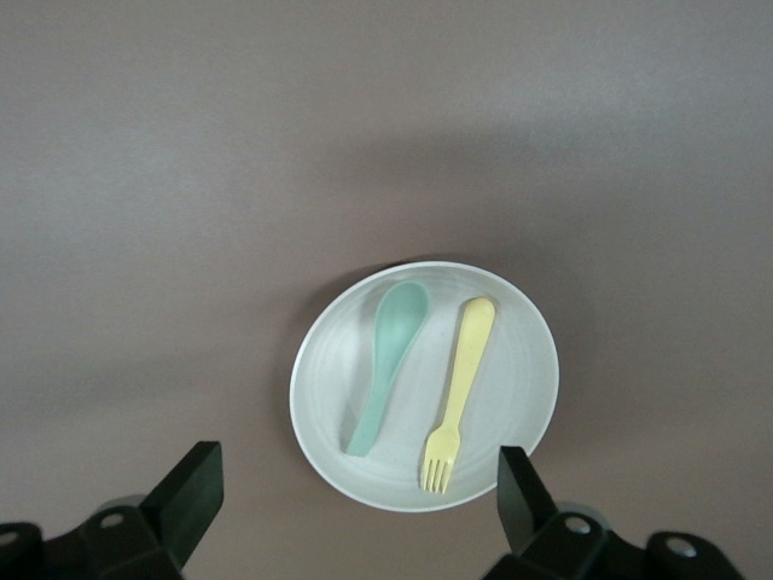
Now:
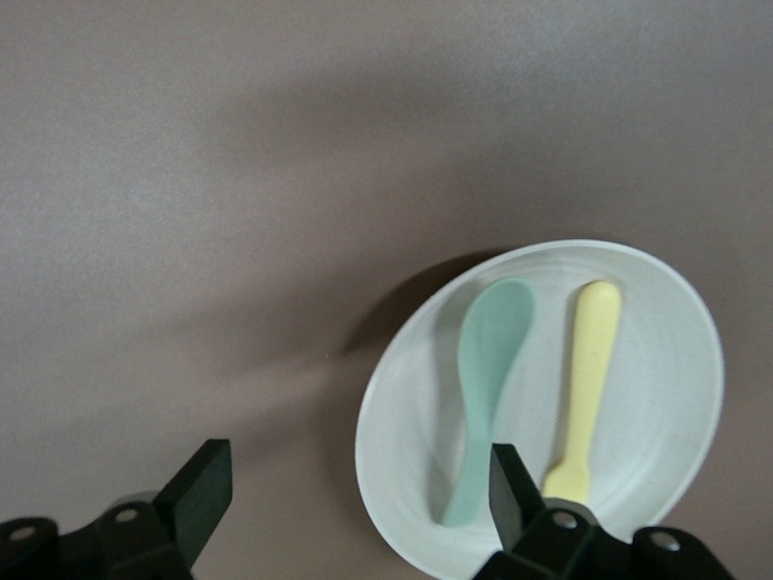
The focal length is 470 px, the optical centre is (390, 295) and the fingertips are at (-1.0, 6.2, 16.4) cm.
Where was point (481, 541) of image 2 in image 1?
[373, 472]
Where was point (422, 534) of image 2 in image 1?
[330, 455]
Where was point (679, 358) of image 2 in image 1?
[534, 364]
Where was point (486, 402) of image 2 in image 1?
[387, 367]
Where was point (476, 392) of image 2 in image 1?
[382, 358]
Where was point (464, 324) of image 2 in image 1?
[378, 307]
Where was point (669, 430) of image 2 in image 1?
[523, 417]
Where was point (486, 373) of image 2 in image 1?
[390, 347]
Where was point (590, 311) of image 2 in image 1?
[471, 317]
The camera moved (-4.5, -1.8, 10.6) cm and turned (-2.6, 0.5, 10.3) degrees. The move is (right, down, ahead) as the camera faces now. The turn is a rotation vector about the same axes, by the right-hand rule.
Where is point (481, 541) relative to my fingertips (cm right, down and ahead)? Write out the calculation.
Match in image 1: (373, 472)
Lens distortion: small
Corrected for the turn = (373, 472) rotated by (2.6, -0.5, -10.3) degrees = (399, 449)
Parallax in y = 449 − 541 = -92 px
Pixels from centre = 449 − 295 = 154 px
Depth = (focal length × move down − pixels from centre × move ahead) ÷ parallax = (470 × (-1.8) − 154 × 10.6) ÷ (-92) = (-846 − 1632.4) ÷ (-92) = -2478.4 ÷ (-92) = 26.9 cm
Right of the camera ≈ 5.3 cm
Down from the camera ≈ 14.2 cm
From the fingertips = (right, down, depth) − fingertips = (5.3, 14.2, 26.9) − (-1.0, 6.2, 16.4) = (6.3, 8.0, 10.5) cm
Would the fingertips close on that exact spot? no
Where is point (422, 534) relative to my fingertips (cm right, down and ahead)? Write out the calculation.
Match in image 1: (330, 455)
Lens distortion: small
Corrected for the turn = (330, 455) rotated by (2.6, -0.5, -10.3) degrees = (354, 440)
Parallax in y = 440 − 534 = -94 px
Pixels from centre = 440 − 295 = 145 px
Depth = (focal length × move down − pixels from centre × move ahead) ÷ parallax = (470 × (-1.8) − 145 × 10.6) ÷ (-94) = (-846 − 1537) ÷ (-94) = -2383 ÷ (-94) = 25.4 cm
Right of the camera ≈ 1.7 cm
Down from the camera ≈ 13.1 cm
From the fingertips = (right, down, depth) − fingertips = (1.7, 13.1, 25.4) − (-1.0, 6.2, 16.4) = (2.7, 6.9, 9.0) cm
Would the fingertips close on that exact spot? no
